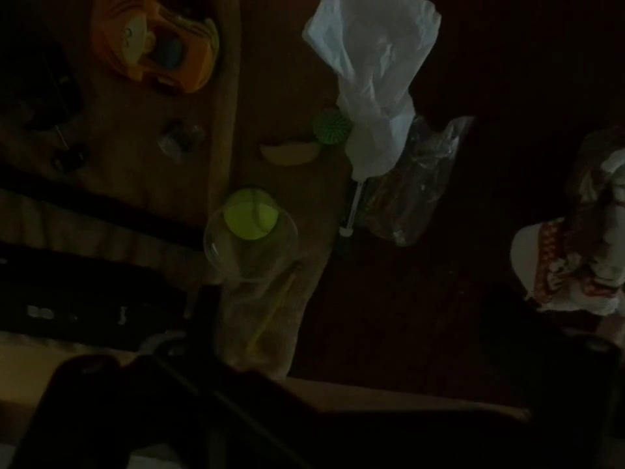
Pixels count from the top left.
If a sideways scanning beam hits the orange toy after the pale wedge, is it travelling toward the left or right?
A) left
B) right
A

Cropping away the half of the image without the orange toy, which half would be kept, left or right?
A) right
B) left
B

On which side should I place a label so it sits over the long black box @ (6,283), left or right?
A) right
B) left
B

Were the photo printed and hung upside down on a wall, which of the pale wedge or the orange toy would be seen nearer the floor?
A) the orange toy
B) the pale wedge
A

